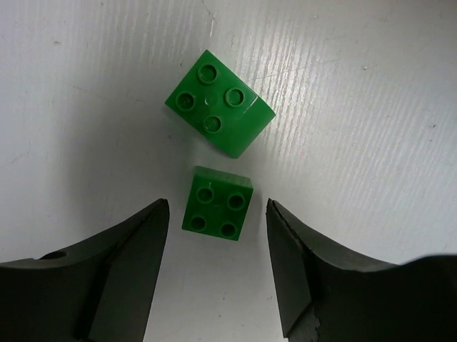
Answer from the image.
**Looking at the small green brick at [211, 99], how wide is it?
1) 1.4 cm
2) 3.1 cm**
2

**Give me the depth of the small green brick at [211, 99].
1) 27.5 cm
2) 12.8 cm
3) 126.4 cm
4) 59.0 cm**
2

**How big is the small green brick at [211, 99] along its longest side?
1) 4.5 cm
2) 9.2 cm**
1

